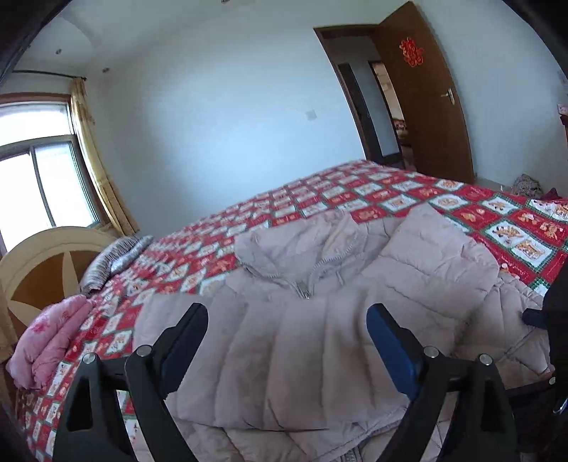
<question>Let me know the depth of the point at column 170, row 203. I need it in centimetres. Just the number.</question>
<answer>213.2</answer>
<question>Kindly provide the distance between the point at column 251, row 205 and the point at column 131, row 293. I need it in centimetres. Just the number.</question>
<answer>71.3</answer>
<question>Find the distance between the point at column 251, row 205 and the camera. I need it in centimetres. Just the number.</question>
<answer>110.5</answer>
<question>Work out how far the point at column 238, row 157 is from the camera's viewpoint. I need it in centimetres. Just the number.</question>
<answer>204.1</answer>
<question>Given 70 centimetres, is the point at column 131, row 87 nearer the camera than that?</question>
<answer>No.</answer>
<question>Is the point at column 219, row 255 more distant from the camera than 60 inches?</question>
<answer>No.</answer>
